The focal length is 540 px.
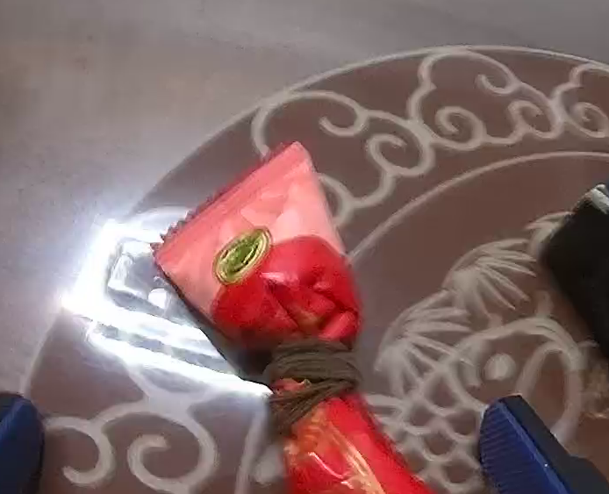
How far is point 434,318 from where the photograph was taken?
0.12 metres

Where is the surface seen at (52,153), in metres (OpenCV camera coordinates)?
(-0.068, -0.026, 0.132)

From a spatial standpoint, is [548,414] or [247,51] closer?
[548,414]

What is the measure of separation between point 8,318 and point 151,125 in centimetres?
6.4

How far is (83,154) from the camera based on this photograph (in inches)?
5.22

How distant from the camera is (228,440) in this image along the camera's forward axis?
0.10 metres

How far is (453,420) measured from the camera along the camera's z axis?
0.11 meters

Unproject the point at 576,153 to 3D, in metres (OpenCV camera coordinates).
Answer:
(0.085, -0.028, 0.149)

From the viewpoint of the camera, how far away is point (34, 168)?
0.13 meters

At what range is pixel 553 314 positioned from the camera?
122mm

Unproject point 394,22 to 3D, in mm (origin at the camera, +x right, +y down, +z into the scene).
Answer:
(32, -76, 170)

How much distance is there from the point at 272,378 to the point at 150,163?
0.07 metres

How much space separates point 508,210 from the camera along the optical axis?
136 mm

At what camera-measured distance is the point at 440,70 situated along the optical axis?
0.16 m

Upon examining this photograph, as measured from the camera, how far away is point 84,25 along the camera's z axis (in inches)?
6.27

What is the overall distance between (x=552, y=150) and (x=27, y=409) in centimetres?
15.4

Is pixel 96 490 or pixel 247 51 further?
pixel 247 51

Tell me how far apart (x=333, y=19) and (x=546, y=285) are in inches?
4.24

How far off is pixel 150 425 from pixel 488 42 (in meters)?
0.16

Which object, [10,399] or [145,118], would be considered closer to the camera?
[10,399]

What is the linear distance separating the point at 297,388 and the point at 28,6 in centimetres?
16.7
